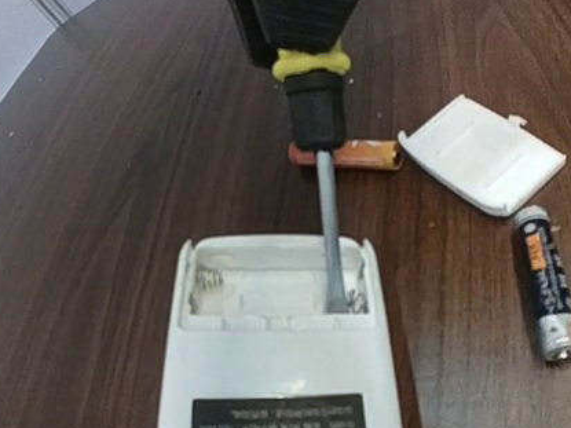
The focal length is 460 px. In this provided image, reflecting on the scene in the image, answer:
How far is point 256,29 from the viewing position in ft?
0.380

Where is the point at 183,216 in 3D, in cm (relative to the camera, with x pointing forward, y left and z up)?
(19.8, 4.4, -0.1)

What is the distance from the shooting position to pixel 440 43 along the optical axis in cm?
19.1

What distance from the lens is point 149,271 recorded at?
0.188 metres

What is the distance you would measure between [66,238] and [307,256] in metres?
0.171

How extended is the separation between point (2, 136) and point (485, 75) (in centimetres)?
49.3

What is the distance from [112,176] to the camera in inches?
9.98

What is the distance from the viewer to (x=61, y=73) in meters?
0.468

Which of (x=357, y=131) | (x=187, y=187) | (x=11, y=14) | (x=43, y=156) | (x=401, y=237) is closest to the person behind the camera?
(x=401, y=237)

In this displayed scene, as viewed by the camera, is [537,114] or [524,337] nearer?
[524,337]

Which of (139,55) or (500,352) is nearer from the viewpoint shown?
(500,352)

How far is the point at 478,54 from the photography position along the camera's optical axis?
17.6 cm

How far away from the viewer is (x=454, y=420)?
0.334ft

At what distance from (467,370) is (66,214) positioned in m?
0.235

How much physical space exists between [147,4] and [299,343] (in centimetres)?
46.2

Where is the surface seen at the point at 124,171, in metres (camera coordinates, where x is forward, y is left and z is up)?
(0.249, 0.090, 0.025)

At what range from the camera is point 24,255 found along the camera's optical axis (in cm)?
25.7

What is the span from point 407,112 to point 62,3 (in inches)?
29.93

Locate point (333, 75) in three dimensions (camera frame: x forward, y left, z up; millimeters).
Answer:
(111, -12, 34)

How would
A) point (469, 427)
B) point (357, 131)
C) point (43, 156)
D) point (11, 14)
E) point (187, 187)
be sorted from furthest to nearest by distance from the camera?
point (11, 14) → point (43, 156) → point (187, 187) → point (357, 131) → point (469, 427)

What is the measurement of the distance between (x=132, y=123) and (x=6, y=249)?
123 millimetres

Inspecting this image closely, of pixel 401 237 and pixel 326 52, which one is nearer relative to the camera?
pixel 326 52

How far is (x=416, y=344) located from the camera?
119mm
